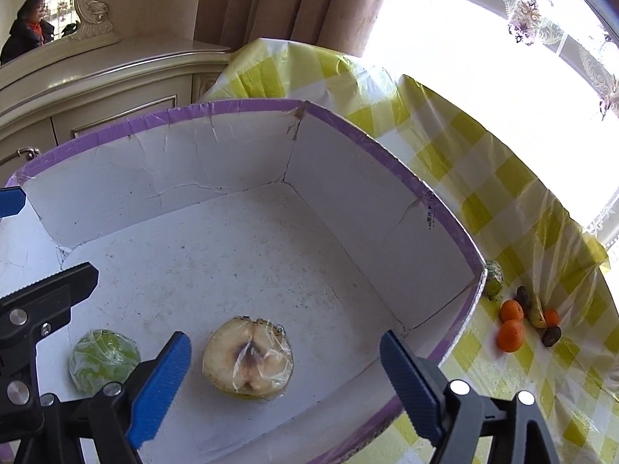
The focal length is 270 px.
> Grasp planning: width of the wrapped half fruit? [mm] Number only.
63
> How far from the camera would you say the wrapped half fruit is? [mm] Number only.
172
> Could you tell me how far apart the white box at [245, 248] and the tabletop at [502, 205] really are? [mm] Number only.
417
